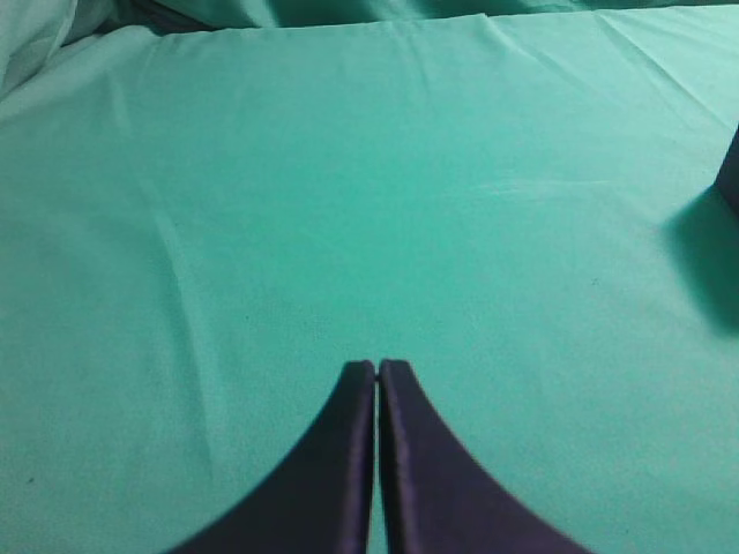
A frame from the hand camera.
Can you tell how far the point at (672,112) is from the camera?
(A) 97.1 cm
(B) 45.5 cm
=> B
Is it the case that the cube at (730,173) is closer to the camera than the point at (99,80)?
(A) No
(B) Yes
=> B
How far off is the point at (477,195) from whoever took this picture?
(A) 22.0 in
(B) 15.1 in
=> B
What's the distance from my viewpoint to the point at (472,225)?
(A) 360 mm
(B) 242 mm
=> A
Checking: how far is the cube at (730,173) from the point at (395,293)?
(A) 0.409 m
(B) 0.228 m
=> B
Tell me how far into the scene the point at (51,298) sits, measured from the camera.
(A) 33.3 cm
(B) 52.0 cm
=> A
